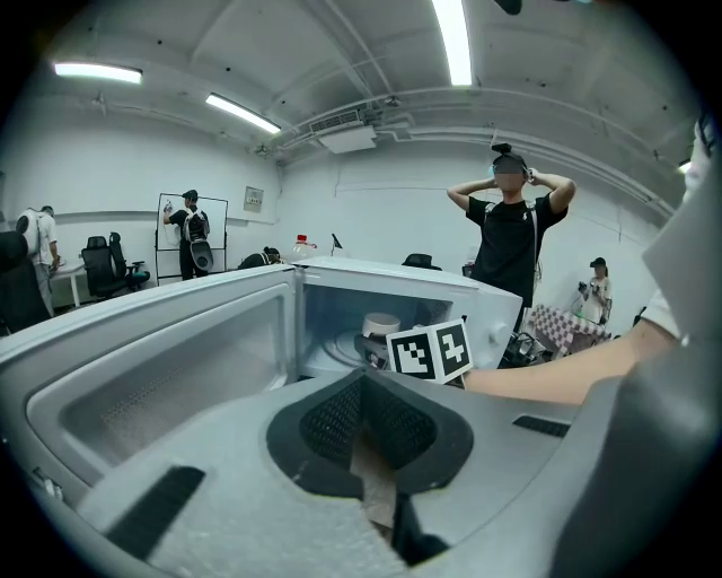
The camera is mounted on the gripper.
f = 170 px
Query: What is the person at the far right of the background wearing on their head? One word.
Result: Cap
Query: How much deeper does the point at (x=355, y=181) sit in the image than the point at (x=410, y=264), in feet? Round it. Return JSON.
Result: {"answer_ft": 3}
Query: what depth is the point located at (x=381, y=325) at
Use feet. Round it. Return JSON.
Result: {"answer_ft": 1}
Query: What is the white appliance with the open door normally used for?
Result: Heating food.
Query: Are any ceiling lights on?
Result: Yes, they are on.
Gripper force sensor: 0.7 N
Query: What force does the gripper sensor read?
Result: The gripper force sensor reads 0.7 N.
